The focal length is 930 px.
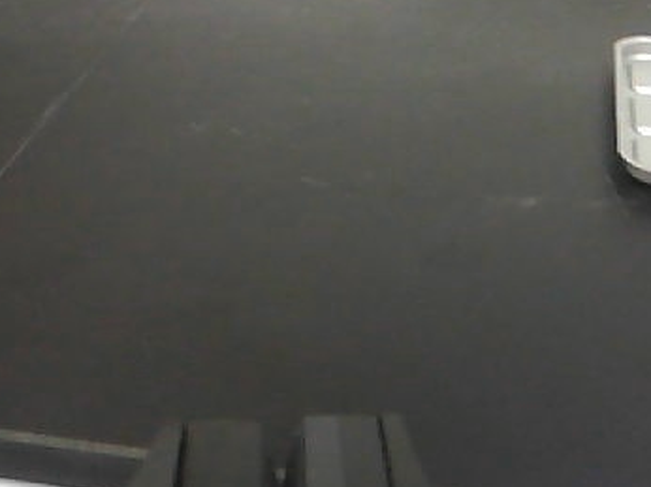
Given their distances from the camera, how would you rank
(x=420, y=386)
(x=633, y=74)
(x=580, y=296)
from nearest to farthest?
(x=420, y=386) → (x=580, y=296) → (x=633, y=74)

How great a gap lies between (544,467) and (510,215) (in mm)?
140

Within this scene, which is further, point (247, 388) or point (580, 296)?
point (580, 296)

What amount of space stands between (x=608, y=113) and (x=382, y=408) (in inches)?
9.61

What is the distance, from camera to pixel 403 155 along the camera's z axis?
453 mm

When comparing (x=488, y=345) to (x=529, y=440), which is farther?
(x=488, y=345)

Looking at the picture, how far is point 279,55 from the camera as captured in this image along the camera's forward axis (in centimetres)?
55.4

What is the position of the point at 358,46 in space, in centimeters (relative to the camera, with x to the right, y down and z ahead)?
(2.0, -12.0, 56.2)

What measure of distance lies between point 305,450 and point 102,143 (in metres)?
0.381

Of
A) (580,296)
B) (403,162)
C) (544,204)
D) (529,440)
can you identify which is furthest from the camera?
(403,162)

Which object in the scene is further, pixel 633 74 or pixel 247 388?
pixel 633 74

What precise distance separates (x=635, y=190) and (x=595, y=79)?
11.5cm

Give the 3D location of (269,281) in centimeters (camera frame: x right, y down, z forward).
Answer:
(-2.2, 1.5, 37.5)

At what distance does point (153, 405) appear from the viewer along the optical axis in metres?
0.321

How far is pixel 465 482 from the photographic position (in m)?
0.293

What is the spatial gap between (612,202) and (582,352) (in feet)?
0.340

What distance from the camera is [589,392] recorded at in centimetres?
32.3

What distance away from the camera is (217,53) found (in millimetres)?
555

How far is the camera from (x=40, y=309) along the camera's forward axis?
0.362 m

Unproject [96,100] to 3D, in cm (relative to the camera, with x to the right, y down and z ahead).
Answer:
(-12.6, -7.9, 50.7)

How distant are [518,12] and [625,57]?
0.103 metres

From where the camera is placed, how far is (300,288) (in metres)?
0.370

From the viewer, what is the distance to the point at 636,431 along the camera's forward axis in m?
0.309
